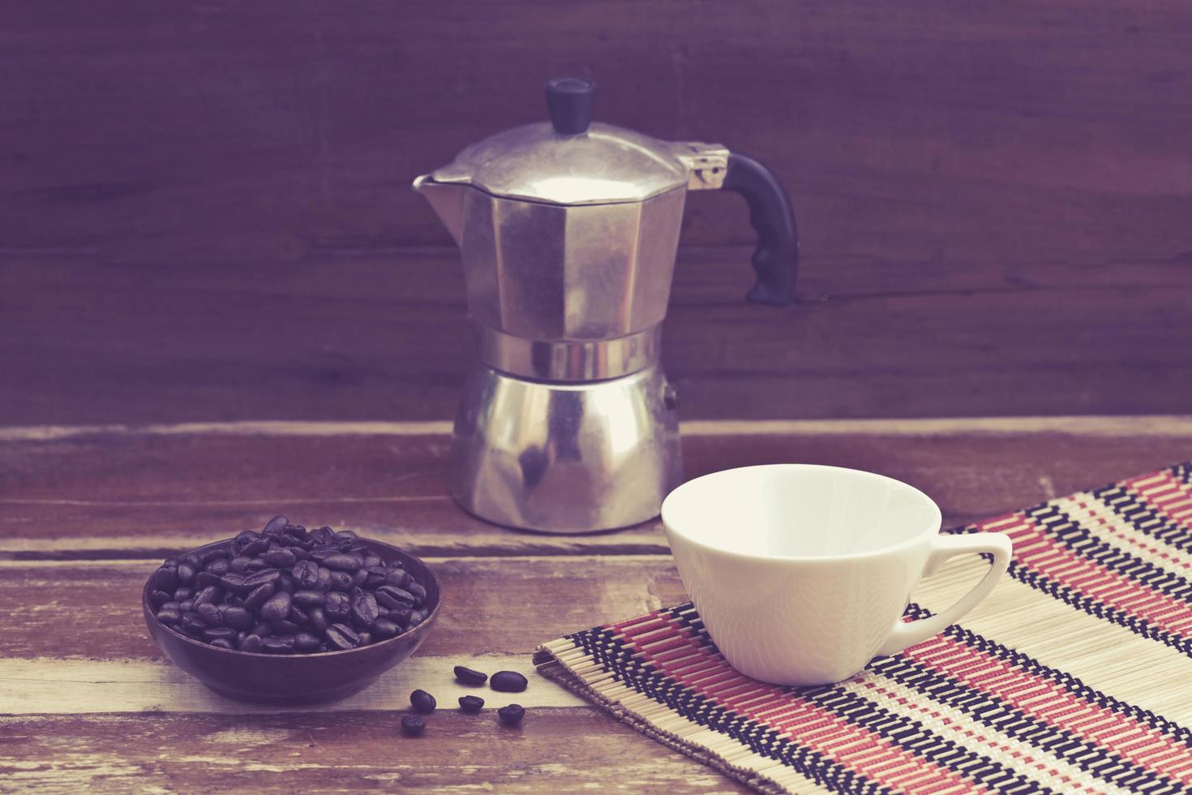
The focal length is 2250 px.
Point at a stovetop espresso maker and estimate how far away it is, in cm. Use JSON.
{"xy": [582, 310], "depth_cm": 80.5}
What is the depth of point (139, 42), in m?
0.89
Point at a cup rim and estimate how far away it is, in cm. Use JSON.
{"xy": [806, 559], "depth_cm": 66.6}
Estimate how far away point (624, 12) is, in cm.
90.0
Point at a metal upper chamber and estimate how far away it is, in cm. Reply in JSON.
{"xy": [568, 236], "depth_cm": 78.7}
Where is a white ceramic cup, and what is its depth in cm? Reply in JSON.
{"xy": [814, 566], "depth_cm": 66.6}
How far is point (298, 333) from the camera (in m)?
0.94
